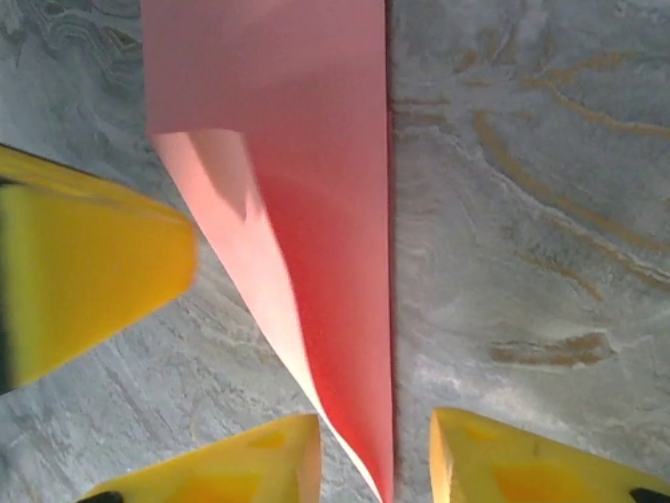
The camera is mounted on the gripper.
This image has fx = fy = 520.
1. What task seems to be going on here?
A piece of paper seems to be being folded with yellow gripper fingers.
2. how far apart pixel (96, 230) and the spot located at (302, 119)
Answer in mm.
Approximately 57 mm
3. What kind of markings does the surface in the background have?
It is grey with swirling, stone-like veins and some brownish streaks.
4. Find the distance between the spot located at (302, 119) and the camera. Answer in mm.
Approximately 134 mm
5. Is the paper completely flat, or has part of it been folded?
Partly folded
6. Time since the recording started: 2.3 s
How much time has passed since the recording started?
2.3 seconds have passed since the recording started.
